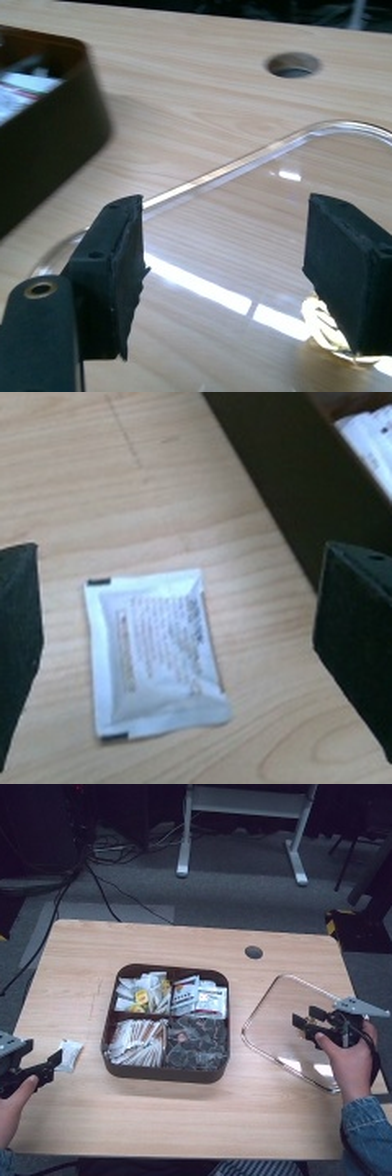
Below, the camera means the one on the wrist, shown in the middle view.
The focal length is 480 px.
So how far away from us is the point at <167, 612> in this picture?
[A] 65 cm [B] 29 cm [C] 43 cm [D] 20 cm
[D]
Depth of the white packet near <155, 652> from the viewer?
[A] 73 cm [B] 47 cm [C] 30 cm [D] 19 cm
[D]
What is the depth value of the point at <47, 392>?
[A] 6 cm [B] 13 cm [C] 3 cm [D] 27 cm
[D]
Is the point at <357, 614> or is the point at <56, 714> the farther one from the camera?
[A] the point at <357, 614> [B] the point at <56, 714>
[B]
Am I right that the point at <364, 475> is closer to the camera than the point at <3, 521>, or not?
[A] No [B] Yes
[B]
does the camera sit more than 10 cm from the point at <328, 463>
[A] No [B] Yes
[B]
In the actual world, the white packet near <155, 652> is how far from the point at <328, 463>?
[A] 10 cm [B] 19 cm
[A]
